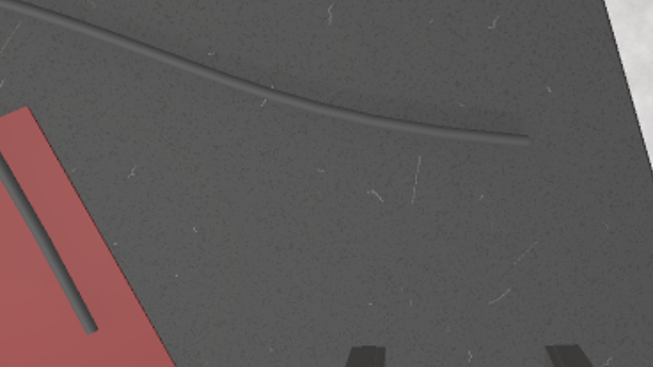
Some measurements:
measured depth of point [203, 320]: 37cm.
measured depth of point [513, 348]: 34cm.
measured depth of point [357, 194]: 34cm.
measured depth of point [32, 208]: 36cm.
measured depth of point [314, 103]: 32cm.
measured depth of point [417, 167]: 33cm.
